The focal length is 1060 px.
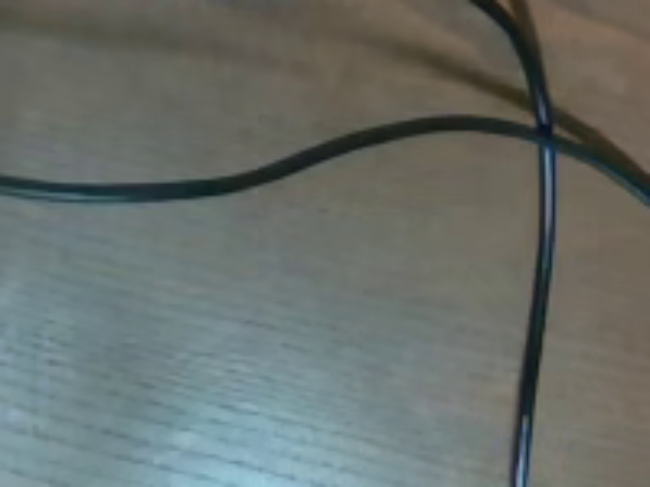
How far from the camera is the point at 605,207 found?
33.1 centimetres

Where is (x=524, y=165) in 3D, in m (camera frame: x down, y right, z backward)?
(-0.023, 0.060, -0.326)

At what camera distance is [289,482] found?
0.340 meters

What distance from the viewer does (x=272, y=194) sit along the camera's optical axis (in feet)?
1.053

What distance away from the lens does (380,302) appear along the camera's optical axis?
1.086ft

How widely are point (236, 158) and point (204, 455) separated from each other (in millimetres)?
96

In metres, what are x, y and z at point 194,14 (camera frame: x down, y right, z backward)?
(-0.066, -0.038, -0.309)

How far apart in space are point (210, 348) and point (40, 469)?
0.222ft

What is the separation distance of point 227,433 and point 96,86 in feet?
0.377

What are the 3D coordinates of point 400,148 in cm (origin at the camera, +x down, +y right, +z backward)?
(-2.8, 2.2, -32.2)

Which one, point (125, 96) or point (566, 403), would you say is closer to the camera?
point (125, 96)

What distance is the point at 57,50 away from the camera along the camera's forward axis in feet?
1.008

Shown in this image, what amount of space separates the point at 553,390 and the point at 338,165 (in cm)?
10.1

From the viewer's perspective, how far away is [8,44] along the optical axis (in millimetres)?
306

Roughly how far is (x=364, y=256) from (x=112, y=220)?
7.7cm

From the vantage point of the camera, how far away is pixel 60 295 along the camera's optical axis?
32.2cm

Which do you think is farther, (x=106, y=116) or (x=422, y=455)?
(x=422, y=455)

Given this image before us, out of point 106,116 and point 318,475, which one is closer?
point 106,116

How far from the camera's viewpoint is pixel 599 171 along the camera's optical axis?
32.8 cm

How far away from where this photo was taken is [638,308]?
338 millimetres

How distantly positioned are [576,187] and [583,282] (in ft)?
0.098
